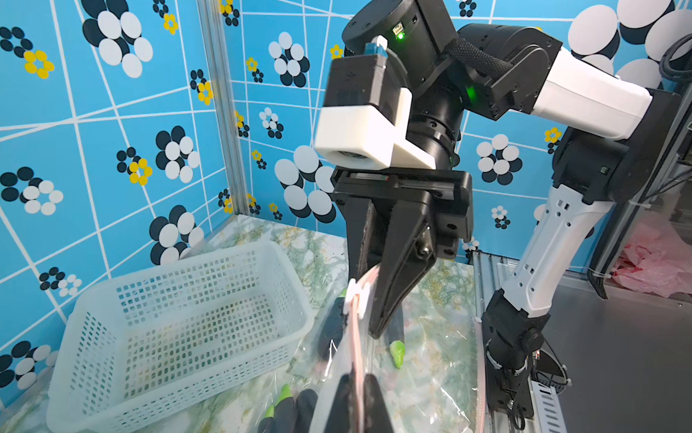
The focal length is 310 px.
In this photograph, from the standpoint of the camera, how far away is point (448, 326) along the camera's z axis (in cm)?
65.7

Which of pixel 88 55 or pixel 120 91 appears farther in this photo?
pixel 120 91

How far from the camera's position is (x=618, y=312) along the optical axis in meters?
0.696

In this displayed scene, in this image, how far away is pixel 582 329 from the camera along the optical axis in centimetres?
65.7

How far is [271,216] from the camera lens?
3.436 feet

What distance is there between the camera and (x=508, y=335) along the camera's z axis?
503 mm

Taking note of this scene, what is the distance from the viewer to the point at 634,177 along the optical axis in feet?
1.138

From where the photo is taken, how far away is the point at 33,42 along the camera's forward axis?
1.567 feet

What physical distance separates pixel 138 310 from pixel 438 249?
2.047 feet

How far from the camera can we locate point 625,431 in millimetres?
491

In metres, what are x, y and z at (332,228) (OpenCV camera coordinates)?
(-0.040, 0.033, 0.991)

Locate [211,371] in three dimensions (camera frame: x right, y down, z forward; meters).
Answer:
(-0.199, 0.215, 0.465)

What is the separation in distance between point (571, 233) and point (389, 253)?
1.140ft

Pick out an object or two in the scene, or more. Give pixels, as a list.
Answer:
- pink zipper strip [355, 348]

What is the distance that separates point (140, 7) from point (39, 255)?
47.1 centimetres

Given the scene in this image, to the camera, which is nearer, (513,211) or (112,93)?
(112,93)

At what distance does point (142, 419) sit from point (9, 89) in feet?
1.605

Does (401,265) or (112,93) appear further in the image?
(112,93)
